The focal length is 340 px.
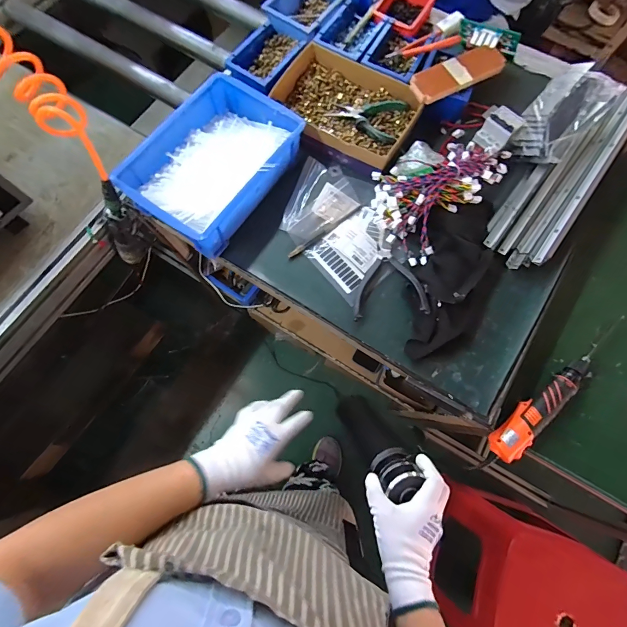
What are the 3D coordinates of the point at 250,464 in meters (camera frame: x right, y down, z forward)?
(-0.082, 0.198, 0.447)

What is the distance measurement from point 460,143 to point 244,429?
66.3 cm

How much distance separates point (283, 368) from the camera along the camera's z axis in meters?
1.362

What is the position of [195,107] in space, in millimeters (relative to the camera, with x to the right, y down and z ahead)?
(-221, -386, 639)

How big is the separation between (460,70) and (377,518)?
0.780 meters

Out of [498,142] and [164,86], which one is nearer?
[498,142]

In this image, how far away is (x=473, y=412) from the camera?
0.548 metres

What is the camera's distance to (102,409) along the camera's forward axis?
127.4 centimetres

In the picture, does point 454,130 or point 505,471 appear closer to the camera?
point 454,130

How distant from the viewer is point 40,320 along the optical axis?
0.654m

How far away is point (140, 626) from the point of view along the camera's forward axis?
0.632 feet

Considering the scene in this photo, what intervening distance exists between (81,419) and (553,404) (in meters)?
1.418

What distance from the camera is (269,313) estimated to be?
1.006 m

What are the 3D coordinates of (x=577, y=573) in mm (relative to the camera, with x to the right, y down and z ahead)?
(573, 566, 742)

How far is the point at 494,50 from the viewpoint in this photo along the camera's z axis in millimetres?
658

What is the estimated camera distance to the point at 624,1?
4.724 feet

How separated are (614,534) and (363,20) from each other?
1.747 meters

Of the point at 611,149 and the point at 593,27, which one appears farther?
the point at 593,27

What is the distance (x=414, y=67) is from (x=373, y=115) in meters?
0.117

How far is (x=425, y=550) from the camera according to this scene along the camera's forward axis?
42.4 centimetres

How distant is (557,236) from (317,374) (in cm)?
95.7

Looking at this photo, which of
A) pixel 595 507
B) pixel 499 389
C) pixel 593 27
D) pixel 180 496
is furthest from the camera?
pixel 593 27

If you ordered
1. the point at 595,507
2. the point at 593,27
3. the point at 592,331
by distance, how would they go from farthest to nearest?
1. the point at 593,27
2. the point at 595,507
3. the point at 592,331
